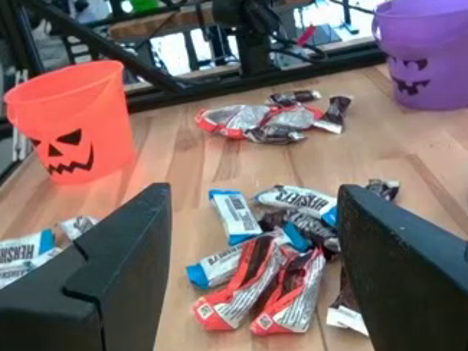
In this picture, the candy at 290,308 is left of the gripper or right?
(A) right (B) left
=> (A)
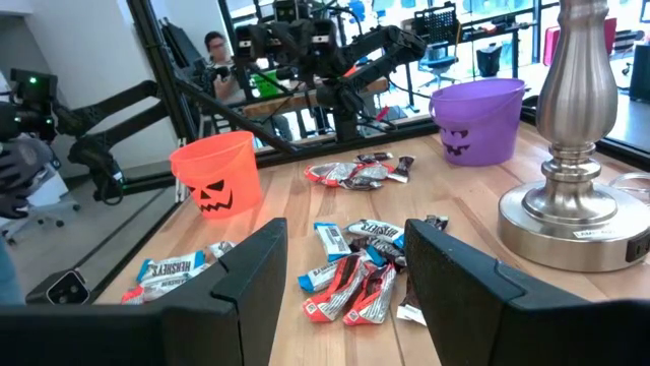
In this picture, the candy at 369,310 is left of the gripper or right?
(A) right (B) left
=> (A)
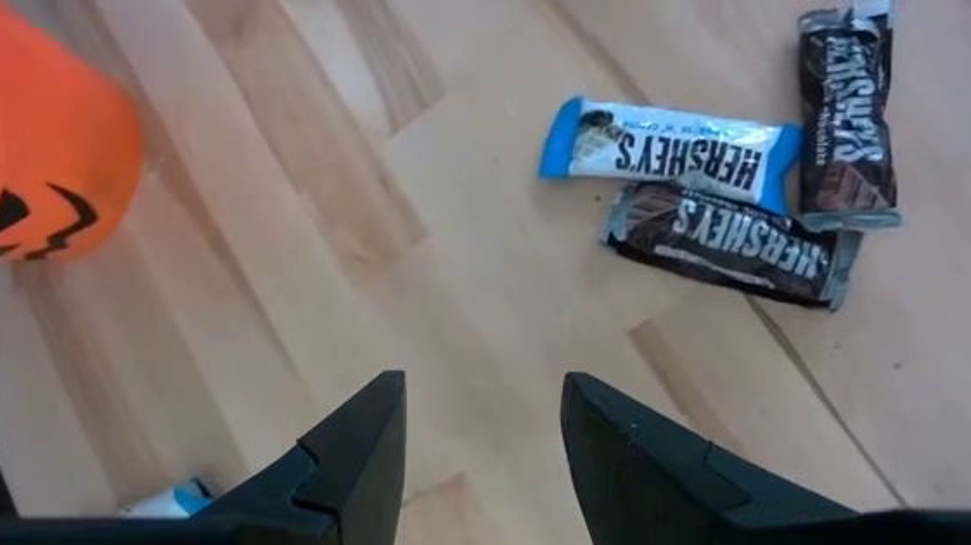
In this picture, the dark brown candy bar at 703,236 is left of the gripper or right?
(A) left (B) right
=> (B)
